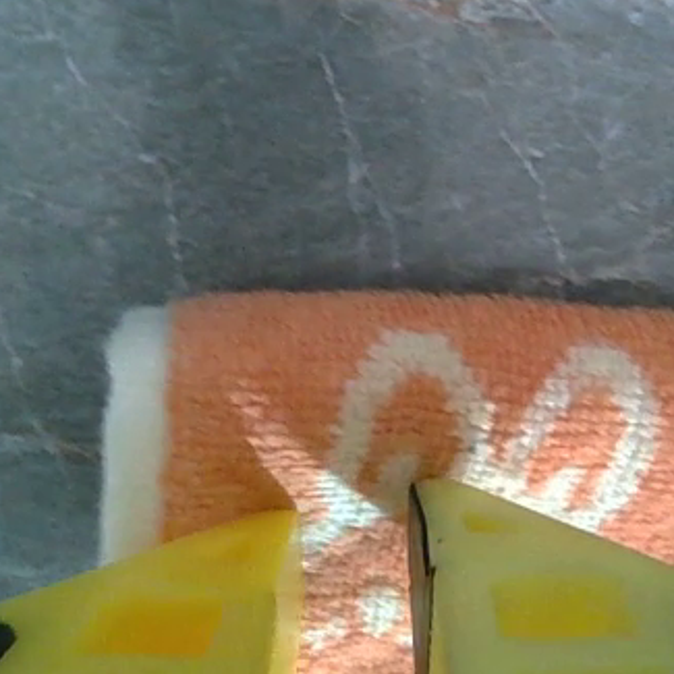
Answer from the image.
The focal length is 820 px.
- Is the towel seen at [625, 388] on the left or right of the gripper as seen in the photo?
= right
